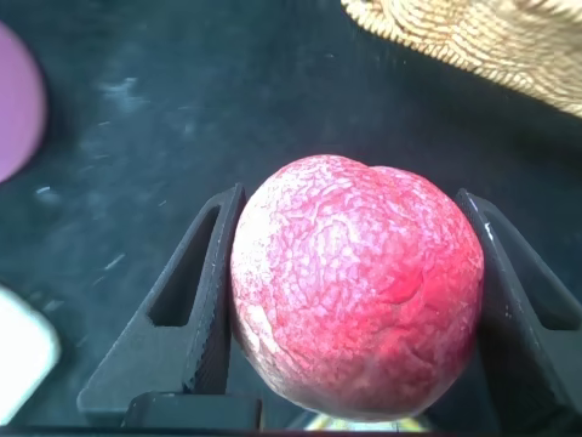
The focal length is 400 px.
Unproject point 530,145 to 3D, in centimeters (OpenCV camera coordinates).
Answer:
(10.2, -3.1, 16.0)

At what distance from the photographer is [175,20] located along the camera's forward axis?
175 millimetres

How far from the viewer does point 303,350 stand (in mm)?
87

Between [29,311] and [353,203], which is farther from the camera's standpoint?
[29,311]

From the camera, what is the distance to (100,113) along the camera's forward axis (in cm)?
18.3

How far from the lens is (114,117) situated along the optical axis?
0.598 ft

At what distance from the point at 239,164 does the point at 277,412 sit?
0.382 ft

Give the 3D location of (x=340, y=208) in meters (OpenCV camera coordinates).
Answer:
(0.012, -0.002, 0.091)

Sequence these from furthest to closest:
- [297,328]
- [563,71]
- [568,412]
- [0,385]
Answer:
[0,385], [563,71], [297,328], [568,412]

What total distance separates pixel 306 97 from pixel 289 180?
81 mm

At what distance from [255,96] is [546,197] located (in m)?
0.133

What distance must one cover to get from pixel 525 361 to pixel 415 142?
108 mm

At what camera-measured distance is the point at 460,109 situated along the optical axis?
0.163 metres

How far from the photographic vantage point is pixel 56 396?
19.9 cm

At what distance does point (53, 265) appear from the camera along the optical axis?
193mm

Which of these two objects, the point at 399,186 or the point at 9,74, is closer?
the point at 399,186

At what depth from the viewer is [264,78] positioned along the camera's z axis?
173 millimetres
